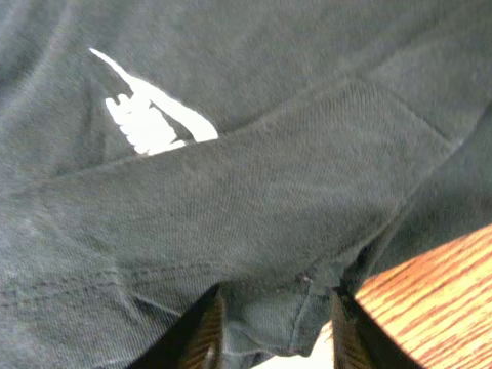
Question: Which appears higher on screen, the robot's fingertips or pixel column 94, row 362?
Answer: the robot's fingertips

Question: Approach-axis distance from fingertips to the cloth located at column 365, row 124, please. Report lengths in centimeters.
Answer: 2

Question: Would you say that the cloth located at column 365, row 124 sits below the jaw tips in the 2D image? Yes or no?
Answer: no

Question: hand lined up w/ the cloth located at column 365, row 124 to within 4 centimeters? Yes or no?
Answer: no

